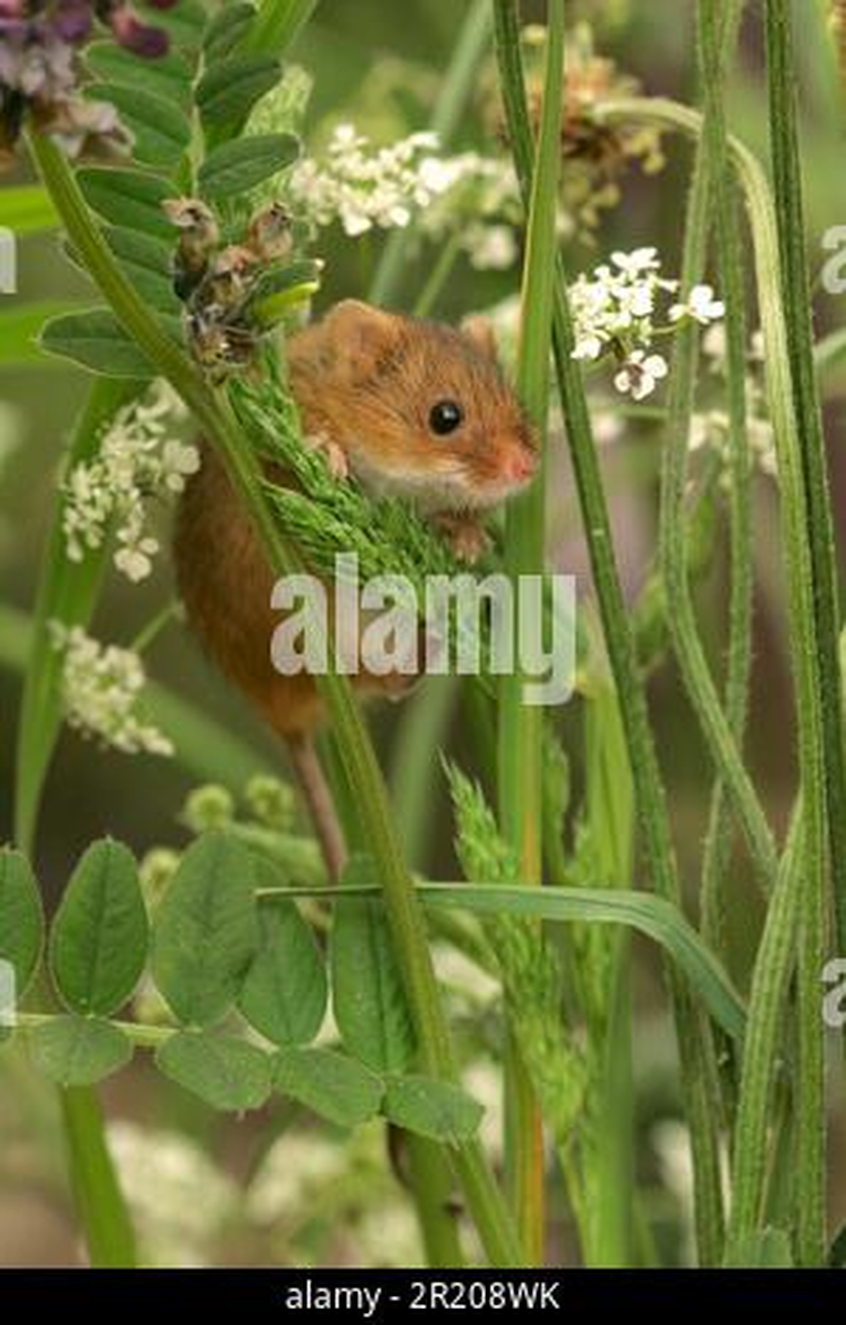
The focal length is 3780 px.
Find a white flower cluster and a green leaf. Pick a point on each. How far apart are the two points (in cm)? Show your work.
White flower cluster: at (128, 483), depth ≈ 47.4 cm
Green leaf: at (57, 604), depth ≈ 52.1 cm
Gap across the image ≈ 2.0 cm
Depth gap = 52.1 − 47.4 = 4.7 cm
Distance = √(gap across the image² + depth gap²) = √(2.0² + 4.7²) = 5.1 cm
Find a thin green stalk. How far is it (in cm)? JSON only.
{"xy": [796, 618], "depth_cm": 43.3}
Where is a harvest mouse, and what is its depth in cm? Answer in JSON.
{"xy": [379, 441], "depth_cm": 51.0}
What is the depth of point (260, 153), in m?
0.430
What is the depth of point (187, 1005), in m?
0.447
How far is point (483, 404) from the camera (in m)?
0.486
